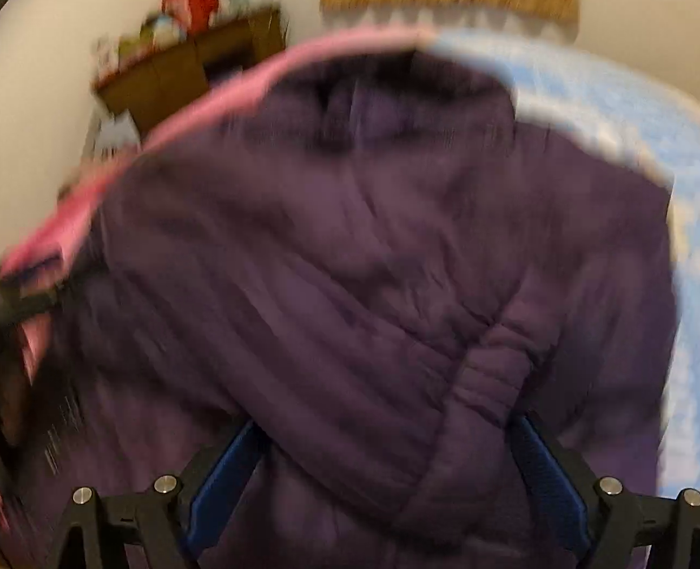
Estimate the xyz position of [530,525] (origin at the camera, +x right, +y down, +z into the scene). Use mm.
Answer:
(60, 81, 79)

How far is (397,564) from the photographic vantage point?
8.1 cm

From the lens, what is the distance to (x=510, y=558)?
2.92 inches

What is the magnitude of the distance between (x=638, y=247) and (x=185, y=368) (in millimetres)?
239

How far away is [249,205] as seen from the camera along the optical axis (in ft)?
0.631

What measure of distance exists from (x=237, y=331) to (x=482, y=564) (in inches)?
5.15

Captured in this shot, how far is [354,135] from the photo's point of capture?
0.265 m

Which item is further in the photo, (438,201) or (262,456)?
(438,201)

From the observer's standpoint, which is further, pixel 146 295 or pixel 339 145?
pixel 339 145

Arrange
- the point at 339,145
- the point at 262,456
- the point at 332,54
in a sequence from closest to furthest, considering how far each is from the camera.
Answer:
the point at 262,456 < the point at 339,145 < the point at 332,54

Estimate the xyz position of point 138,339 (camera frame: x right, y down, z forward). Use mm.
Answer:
(-112, 25, 147)

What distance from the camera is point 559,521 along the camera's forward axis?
0.194 ft

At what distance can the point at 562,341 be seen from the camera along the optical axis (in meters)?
0.111

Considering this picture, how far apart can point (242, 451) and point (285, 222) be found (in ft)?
0.394

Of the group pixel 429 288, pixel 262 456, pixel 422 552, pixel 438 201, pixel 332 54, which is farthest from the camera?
pixel 332 54

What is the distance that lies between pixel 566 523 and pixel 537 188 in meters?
0.180

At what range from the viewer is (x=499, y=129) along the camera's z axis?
0.708 ft

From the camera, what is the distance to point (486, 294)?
5.15 inches

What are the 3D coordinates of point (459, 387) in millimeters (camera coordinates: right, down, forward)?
(38, 35, 107)

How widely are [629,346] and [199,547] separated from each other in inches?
6.61

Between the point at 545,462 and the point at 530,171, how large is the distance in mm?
179

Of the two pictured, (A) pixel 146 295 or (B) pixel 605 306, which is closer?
(B) pixel 605 306

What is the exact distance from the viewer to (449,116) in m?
0.240
